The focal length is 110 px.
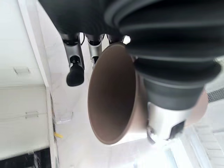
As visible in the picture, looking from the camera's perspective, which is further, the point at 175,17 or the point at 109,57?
the point at 109,57

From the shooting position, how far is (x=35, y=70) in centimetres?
114.1

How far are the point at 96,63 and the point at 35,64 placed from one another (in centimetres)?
120.4

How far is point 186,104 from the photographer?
0.206 ft

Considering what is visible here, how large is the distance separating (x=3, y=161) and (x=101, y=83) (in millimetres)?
1227

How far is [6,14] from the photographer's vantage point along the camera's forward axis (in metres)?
0.651

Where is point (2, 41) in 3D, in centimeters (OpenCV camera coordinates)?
(-81.5, -35.5, 79.1)

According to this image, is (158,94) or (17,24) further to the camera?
(17,24)

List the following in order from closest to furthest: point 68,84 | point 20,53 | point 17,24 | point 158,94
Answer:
1. point 158,94
2. point 68,84
3. point 17,24
4. point 20,53

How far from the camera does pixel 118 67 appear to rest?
147 millimetres

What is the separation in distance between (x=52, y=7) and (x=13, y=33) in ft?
3.350

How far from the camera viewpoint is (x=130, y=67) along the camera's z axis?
0.137 meters

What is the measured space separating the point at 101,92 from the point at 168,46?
12.4 centimetres

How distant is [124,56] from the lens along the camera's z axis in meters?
0.122

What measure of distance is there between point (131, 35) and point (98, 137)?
0.108 metres

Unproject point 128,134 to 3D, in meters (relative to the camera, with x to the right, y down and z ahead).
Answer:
(0.011, 0.035, 0.086)

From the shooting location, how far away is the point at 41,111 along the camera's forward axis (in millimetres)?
1259

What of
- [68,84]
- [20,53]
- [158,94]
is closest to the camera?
[158,94]

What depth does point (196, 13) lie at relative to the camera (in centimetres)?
4.0

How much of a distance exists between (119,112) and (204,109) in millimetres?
109

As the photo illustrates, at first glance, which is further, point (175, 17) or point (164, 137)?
point (164, 137)

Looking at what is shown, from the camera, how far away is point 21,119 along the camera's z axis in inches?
45.75

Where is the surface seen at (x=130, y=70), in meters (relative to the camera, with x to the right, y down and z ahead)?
(0.021, -0.025, 0.142)
